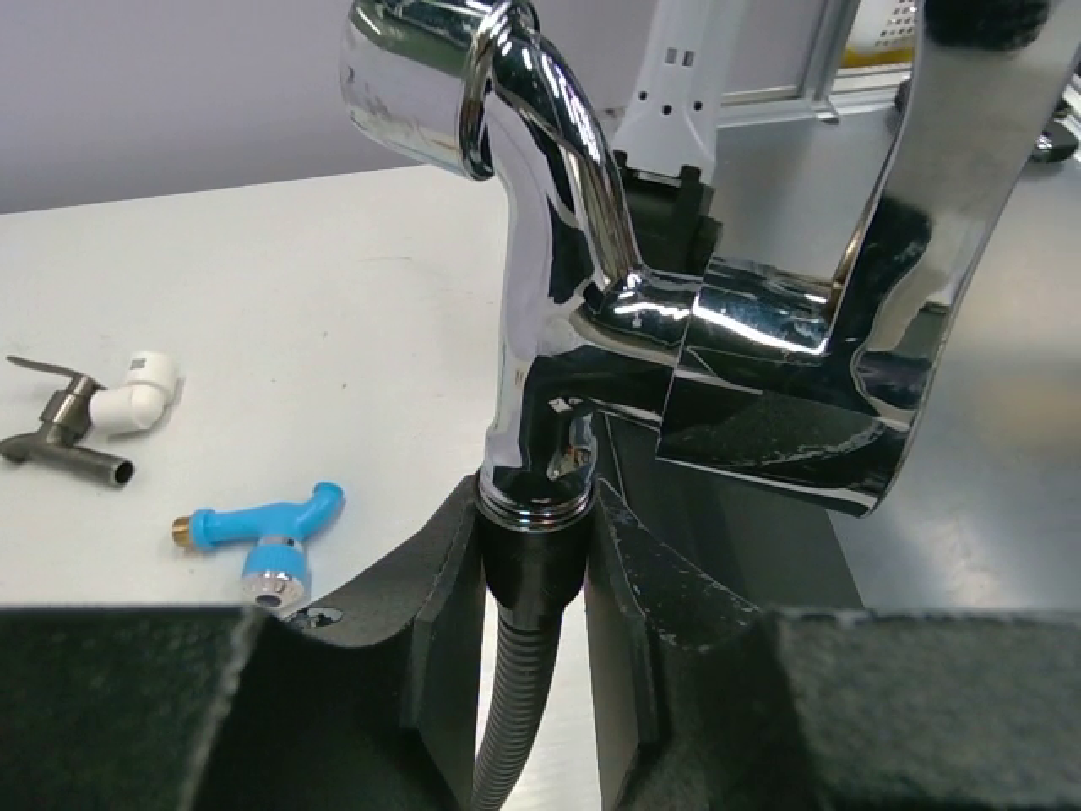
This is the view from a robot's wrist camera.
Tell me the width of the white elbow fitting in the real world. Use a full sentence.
The true width of the white elbow fitting is 3.6 cm.
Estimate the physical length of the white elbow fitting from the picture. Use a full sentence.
Measured along its longest side, the white elbow fitting is about 7.3 cm.
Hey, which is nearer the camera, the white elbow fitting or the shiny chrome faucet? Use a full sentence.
In the comparison between the white elbow fitting and the shiny chrome faucet, the closer to the camera is the shiny chrome faucet.
